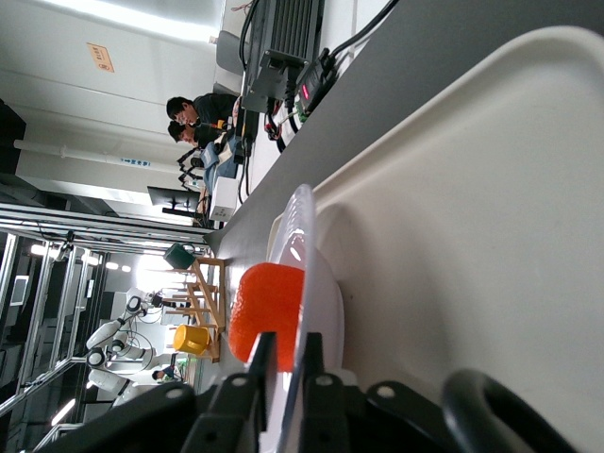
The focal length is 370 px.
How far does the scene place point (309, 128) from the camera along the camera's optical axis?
384 millimetres

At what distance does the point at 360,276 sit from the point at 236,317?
7.5 cm

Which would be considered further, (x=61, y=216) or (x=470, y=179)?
(x=61, y=216)

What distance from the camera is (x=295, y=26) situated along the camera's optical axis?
0.423 metres

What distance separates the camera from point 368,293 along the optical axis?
0.206 meters

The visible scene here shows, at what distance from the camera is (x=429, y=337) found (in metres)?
0.150

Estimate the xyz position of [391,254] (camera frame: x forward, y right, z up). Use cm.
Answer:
(18.8, 4.4, -1.4)

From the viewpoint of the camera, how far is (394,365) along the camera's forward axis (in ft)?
0.565

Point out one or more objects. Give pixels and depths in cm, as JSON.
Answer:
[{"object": "tray", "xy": [472, 218], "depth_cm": 13.6}, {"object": "orange", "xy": [264, 306], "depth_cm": 19.8}]

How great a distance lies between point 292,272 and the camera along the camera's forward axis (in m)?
0.216

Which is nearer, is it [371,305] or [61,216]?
[371,305]

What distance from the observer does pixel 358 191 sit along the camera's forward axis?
0.236 m

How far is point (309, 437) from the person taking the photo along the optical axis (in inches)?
3.34

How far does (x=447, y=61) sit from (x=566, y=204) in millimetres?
96

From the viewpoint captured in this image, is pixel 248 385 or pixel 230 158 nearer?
pixel 248 385

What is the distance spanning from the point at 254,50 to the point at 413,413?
1.749 feet

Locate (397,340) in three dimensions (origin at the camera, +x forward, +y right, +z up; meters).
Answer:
(0.172, 0.044, -0.053)

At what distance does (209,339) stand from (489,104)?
36.99 inches
